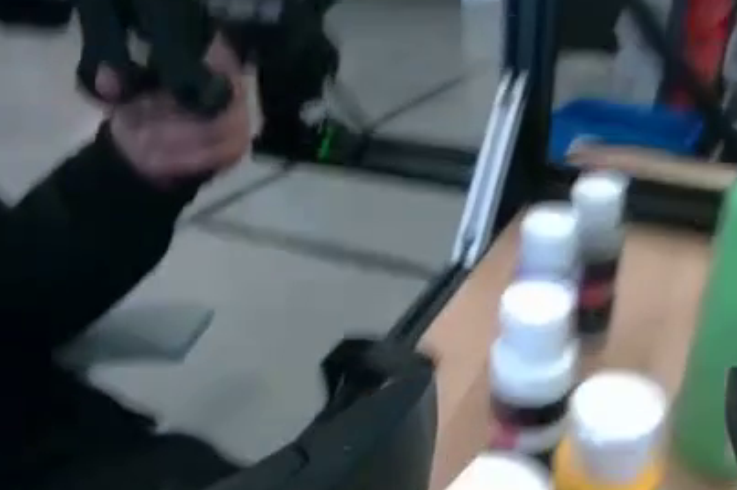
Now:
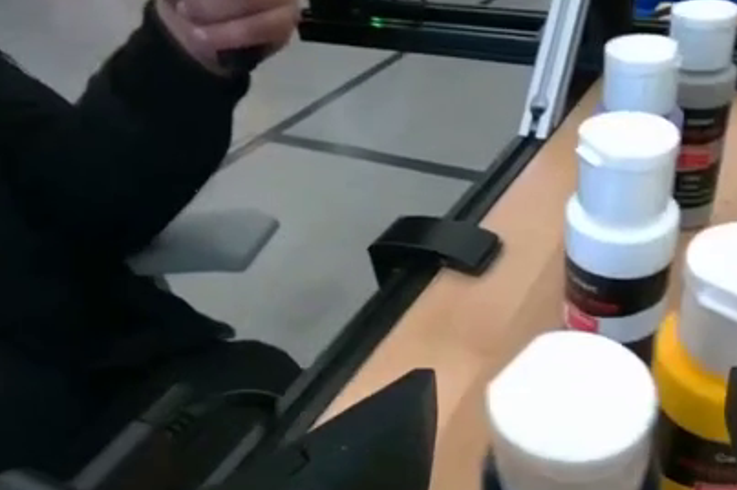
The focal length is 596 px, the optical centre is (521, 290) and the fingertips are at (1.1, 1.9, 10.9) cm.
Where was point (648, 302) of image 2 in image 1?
[554, 417]
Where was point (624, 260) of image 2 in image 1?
[533, 393]
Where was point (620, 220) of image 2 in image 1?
[531, 363]
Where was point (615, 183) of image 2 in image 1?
[527, 336]
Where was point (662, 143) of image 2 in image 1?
[562, 310]
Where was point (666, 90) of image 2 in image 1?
[569, 254]
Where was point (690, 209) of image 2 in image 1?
[593, 334]
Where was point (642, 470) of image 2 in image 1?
out of view
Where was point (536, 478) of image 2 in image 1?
out of view
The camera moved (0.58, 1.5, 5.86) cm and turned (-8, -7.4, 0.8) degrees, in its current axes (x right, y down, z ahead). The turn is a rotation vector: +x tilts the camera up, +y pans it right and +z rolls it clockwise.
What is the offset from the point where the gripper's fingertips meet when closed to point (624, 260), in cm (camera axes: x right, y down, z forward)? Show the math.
In image 1: (533, 393)
Lens distortion: small
With the camera's turn undone = (533, 393) rotated by (8, 7.4, -0.8) degrees = (611, 309)
Disparity in y = 309 - 260 = 49 px
Pixels from centre = 309 - 290 = 19 px
Depth = (focal length · move down - pixels from centre · move ahead) / disparity = (596 · 1.5 - 19 · 5.86) / 49 = (894 - 111.34) / 49 = 782.66 / 49 = 16.0 cm
Right of the camera = (x - centre x) · depth / focal length = (624 - 521) · 16.0 / 596 = 2.8 cm
Down from the camera = (y - centre y) · depth / focal length = (260 - 290) · 16.0 / 596 = -0.8 cm
From the fingertips = (right, down, depth) - fingertips = (2.8, -0.8, 16.0) - (1.1, 1.9, 10.9) = (1.7, -2.7, 5.1) cm
Would the fingertips close on that exact spot? no
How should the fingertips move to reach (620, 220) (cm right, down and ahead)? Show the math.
In image 1: (531, 363)
Lens distortion: small
With the camera's turn undone = (531, 363) rotated by (8, 7.4, -0.8) degrees = (609, 279)
Disparity in y = 279 - 220 = 59 px
Pixels from centre = 279 - 290 = -11 px
Depth = (focal length · move down - pixels from centre · move ahead) / disparity = (596 · 1.5 - (-11) · 5.86) / 59 = (894 - (-64.46)) / 59 = 958.46 / 59 = 16.2 cm
Right of the camera = (x - centre x) · depth / focal length = (620 - 521) · 16.2 / 596 = 2.7 cm
Down from the camera = (y - centre y) · depth / focal length = (220 - 290) · 16.2 / 596 = -1.9 cm
From the fingertips = (right, down, depth) - fingertips = (2.7, -1.9, 16.2) - (1.1, 1.9, 10.9) = (1.6, -3.8, 5.3) cm
Would the fingertips close on that exact spot? no
